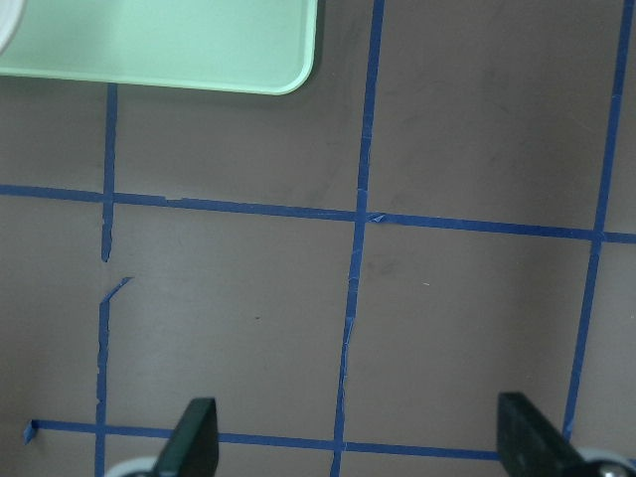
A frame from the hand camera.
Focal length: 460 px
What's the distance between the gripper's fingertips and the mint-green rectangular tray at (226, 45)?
36.8 cm
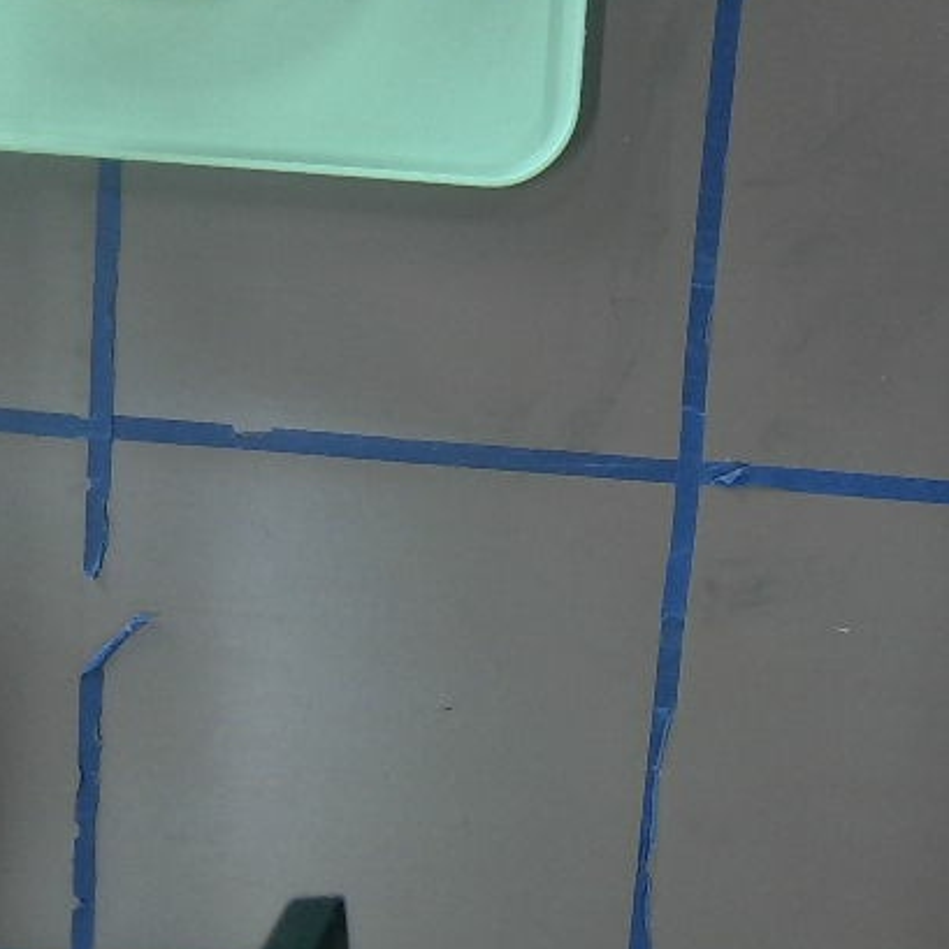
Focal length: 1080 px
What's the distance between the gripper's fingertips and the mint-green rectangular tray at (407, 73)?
36.4 cm
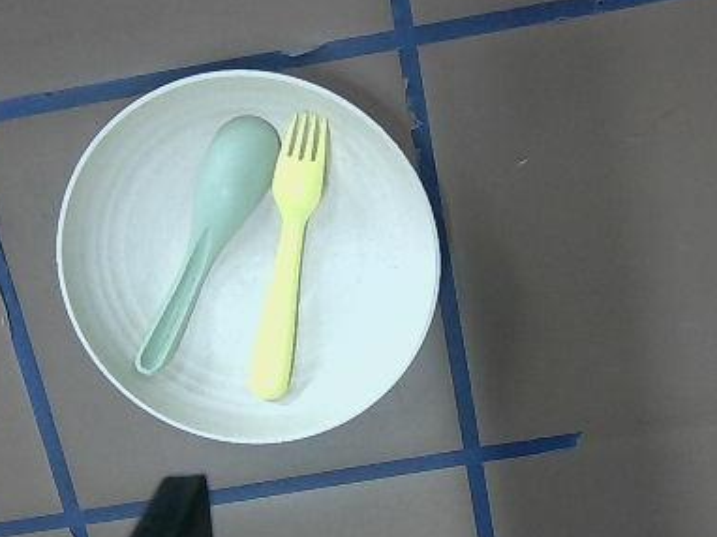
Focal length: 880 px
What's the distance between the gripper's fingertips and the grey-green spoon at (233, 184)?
32.3 cm
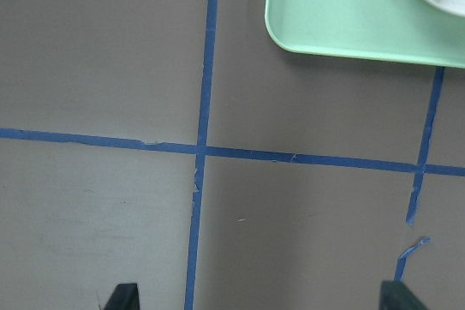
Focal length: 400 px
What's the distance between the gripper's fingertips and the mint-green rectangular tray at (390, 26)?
35.5 cm
